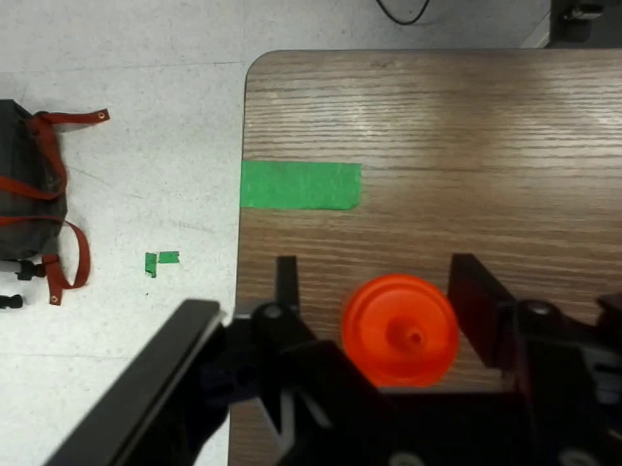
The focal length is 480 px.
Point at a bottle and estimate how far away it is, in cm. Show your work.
Position in the image: (400, 329)
Edge pixels: (341, 331), (459, 329)
Span in pixels = sqrt((459 - 341)^2 + (331 - 329)^2) = 118 px
True span: about 3.4 cm
Distance from the camera = focal length * true span / span in pixels = 480 * 3.4 / 118 = 13.8 cm
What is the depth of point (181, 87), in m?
0.97
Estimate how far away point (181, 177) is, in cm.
96.5
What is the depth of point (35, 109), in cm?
100.6
